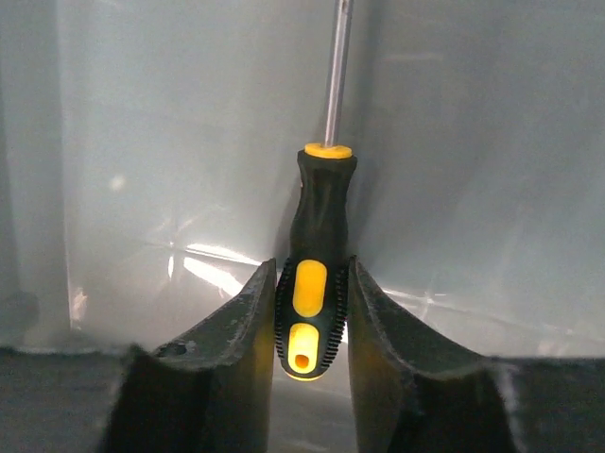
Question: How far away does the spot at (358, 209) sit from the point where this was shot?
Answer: Approx. 14.5 centimetres.

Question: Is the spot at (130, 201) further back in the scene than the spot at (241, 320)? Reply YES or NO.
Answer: YES.

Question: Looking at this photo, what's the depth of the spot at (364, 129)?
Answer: Approx. 13.7 centimetres.

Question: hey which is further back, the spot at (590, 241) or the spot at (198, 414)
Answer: The spot at (590, 241).

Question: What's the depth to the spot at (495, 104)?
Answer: Approx. 12.7 centimetres.

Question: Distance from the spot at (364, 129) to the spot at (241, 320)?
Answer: Approx. 7.8 centimetres.

